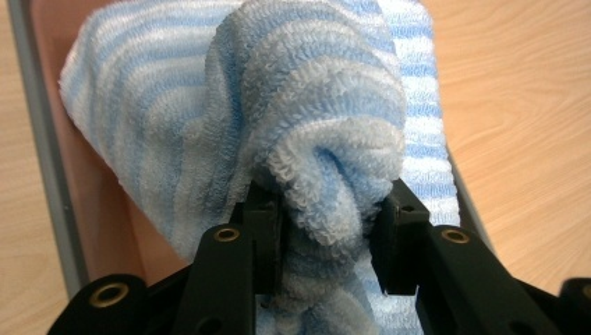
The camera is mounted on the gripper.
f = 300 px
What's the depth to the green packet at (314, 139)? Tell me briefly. I can't spot any green packet.
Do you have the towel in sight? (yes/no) Yes.
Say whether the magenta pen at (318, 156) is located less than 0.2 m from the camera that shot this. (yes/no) This image doesn't seem to have a magenta pen in it.
